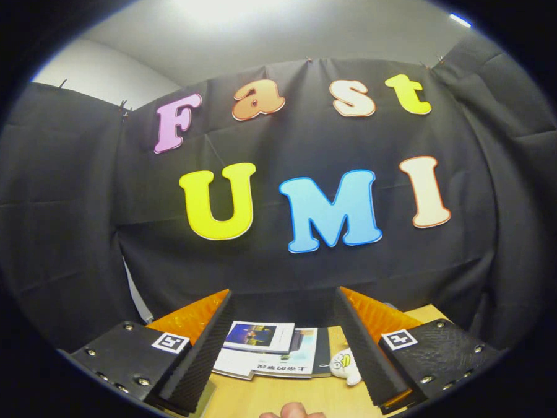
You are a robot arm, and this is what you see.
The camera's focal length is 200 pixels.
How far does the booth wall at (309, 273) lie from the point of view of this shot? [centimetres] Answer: 71.6 centimetres.
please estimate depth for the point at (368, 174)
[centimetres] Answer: 68.3 centimetres.
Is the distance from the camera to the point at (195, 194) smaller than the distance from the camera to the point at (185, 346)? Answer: No.
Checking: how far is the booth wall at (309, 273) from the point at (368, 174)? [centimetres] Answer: 47.4 centimetres.
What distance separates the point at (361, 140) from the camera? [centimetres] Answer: 68.9 centimetres.
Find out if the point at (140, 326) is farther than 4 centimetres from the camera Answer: Yes.
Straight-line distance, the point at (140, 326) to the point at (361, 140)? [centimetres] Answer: 81.7 centimetres.
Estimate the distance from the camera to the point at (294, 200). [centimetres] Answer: 73.7 centimetres.
